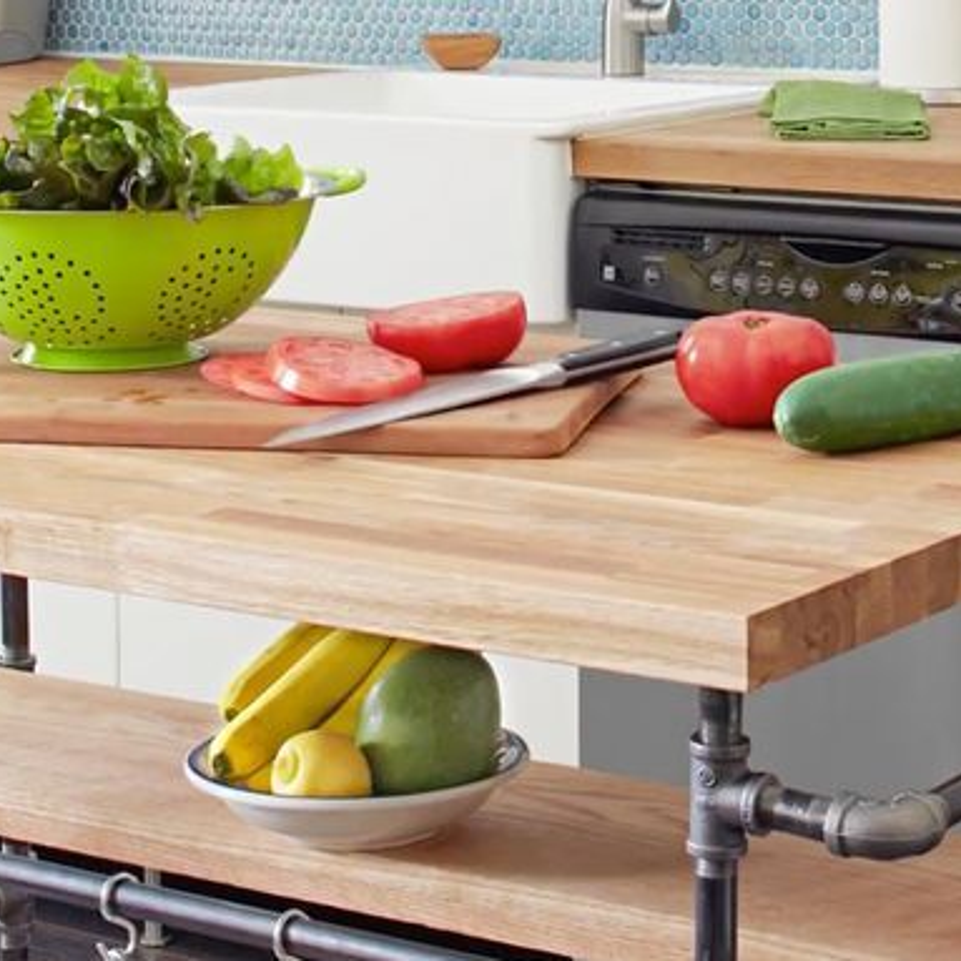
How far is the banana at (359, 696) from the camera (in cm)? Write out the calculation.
Opposite edges: (405, 640), (335, 734)
Real size ≈ 8.7 cm
Apparent size = √((405 − 335)² + (734 − 640)²) = 117 px
Focal length ≈ 3110 px
Depth = focal length × real size / apparent size = 3110 × 8.7 / 117 = 231.3 cm
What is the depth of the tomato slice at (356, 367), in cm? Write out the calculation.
Opposite edges: (267, 367), (425, 377)
Real size ≈ 11.5 cm
Apparent size = √((425 − 267)² + (377 − 367)²) = 158 px
Depth = focal length × real size / apparent size = 3110 × 11.5 / 158 = 226.4 cm
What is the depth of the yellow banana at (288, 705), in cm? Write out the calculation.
Opposite edges: (211, 772), (390, 639)
Real size ≈ 16.6 cm
Apparent size = √((390 − 211)² + (772 − 639)²) = 223 px
Depth = focal length × real size / apparent size = 3110 × 16.6 / 223 = 231.5 cm
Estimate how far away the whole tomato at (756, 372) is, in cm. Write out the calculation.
Opposite edges: (672, 361), (835, 361)
Real size ≈ 11.5 cm
Apparent size = 835 − 672 = 163 px
Depth = focal length × real size / apparent size = 3110 × 11.5 / 163 = 219.4 cm
